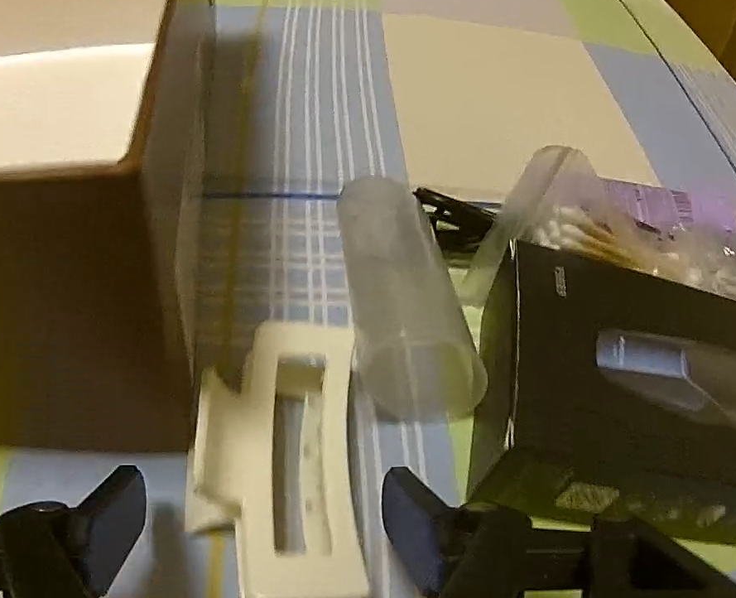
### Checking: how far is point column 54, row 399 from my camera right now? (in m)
0.144 m

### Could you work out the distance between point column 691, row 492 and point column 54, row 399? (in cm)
18.3 cm

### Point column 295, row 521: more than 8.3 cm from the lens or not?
Yes

